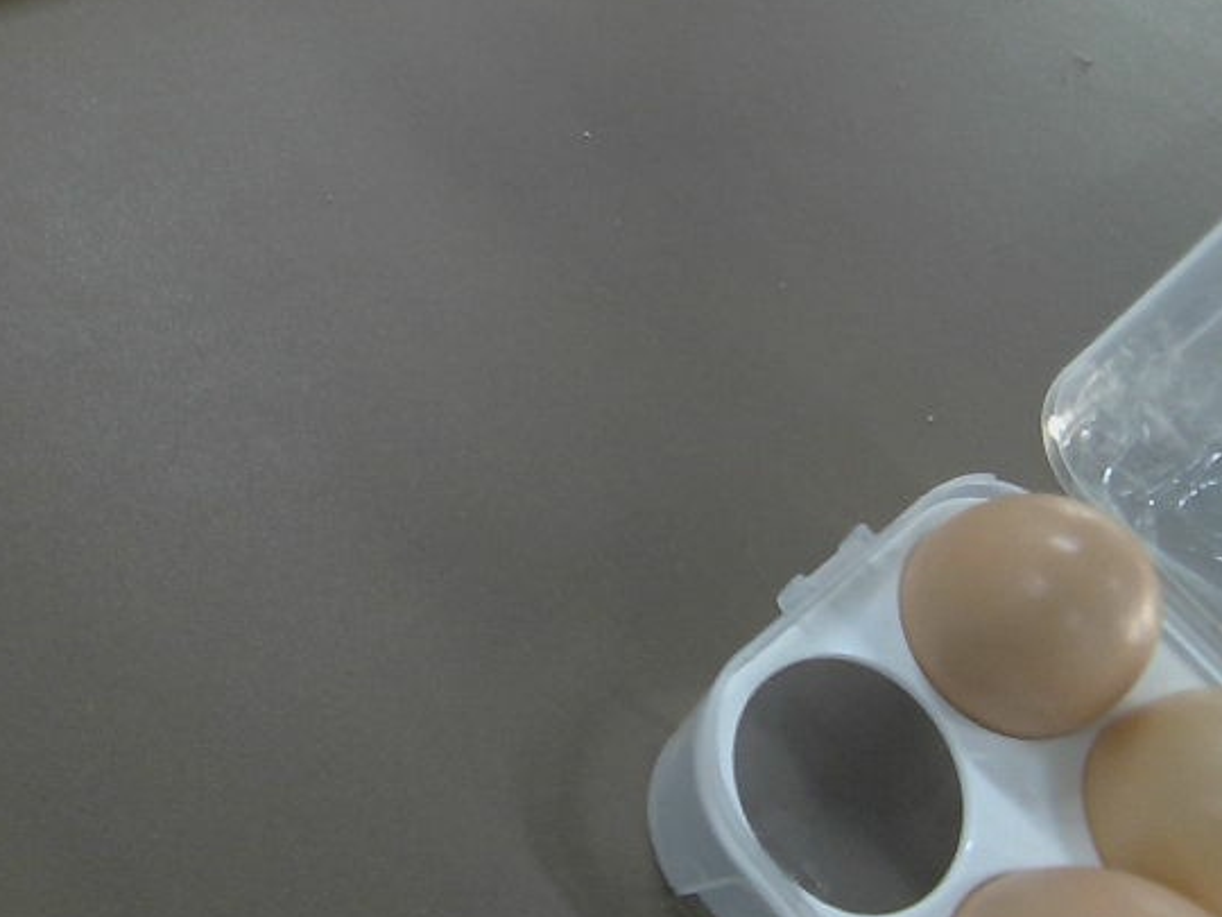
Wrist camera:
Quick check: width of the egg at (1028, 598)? 40 mm
